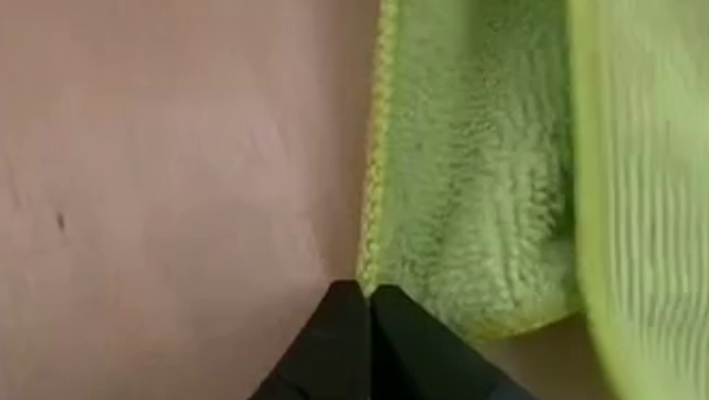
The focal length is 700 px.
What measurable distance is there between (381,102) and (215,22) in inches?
1.13

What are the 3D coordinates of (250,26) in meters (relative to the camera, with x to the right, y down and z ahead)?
(-0.016, -0.027, 0.108)

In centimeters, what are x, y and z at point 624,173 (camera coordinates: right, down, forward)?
(4.4, -0.4, 11.6)

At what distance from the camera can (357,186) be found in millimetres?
110

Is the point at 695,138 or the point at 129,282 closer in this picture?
the point at 129,282

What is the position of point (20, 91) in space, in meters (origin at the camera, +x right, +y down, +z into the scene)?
(-0.049, -0.016, 0.098)

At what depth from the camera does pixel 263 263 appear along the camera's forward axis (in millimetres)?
105

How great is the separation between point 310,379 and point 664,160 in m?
0.08

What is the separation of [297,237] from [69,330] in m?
0.04

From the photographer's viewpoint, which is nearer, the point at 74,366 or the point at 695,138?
the point at 74,366

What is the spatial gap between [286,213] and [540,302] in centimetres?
4.2

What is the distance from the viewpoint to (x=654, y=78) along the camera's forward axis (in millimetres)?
121

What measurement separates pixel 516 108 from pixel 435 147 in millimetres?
16

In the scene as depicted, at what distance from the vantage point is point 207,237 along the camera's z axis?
10.3 centimetres

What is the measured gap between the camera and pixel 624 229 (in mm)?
115

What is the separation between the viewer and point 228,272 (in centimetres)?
10.3

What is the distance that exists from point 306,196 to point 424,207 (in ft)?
0.06

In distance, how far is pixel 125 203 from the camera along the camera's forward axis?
0.10 metres

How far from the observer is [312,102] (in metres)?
0.11

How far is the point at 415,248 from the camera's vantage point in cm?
10.9

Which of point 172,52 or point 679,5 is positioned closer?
point 172,52
